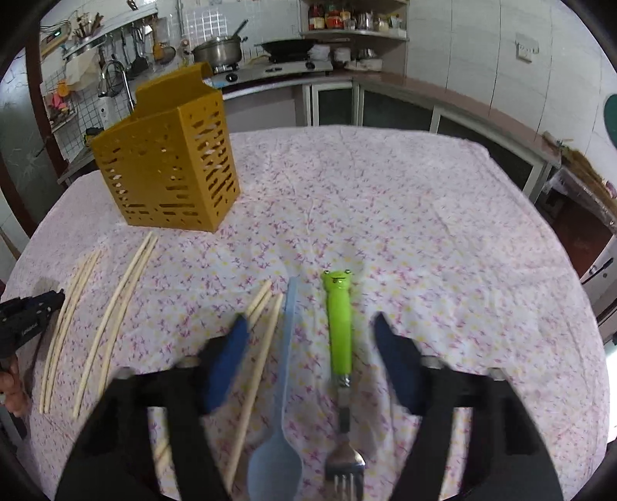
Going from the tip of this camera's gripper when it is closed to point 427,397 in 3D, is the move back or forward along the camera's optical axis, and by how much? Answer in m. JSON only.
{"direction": "back", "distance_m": 0.069}

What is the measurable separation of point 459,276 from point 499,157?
2.881ft

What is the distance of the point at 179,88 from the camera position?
184mm

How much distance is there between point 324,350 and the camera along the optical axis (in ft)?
0.496

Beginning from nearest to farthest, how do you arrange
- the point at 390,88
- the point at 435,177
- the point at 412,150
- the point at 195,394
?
the point at 195,394, the point at 435,177, the point at 412,150, the point at 390,88

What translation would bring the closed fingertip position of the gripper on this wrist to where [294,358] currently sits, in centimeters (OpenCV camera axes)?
(-1.1, 3.4, 1.9)

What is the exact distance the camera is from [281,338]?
159 mm

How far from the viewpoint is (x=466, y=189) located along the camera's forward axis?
270 millimetres

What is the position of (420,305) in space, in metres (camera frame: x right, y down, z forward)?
(0.086, 0.040, 0.167)

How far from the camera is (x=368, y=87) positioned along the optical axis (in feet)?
3.301

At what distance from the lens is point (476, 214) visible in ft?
0.771

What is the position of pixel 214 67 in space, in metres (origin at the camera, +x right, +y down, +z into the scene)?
(-0.452, -0.893, 0.807)

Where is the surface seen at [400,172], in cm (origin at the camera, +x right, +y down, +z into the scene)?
(12.3, -10.9, 29.1)

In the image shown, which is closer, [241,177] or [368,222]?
[368,222]

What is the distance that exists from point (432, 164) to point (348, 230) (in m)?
0.211

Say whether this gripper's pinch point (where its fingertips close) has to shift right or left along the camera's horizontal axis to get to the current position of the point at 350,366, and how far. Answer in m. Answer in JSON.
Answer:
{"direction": "right", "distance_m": 0.026}

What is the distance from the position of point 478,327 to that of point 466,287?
0.038m

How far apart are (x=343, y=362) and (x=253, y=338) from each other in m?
0.065

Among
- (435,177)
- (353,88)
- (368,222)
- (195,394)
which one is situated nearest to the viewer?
(195,394)

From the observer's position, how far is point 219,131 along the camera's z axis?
0.205m

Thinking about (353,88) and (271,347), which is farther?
(353,88)

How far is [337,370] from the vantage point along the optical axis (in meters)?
0.139

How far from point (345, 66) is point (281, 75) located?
2.372ft

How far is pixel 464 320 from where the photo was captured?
155 millimetres

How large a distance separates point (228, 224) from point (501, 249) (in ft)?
0.986

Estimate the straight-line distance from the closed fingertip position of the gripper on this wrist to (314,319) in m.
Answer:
0.039

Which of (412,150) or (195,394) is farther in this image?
(412,150)
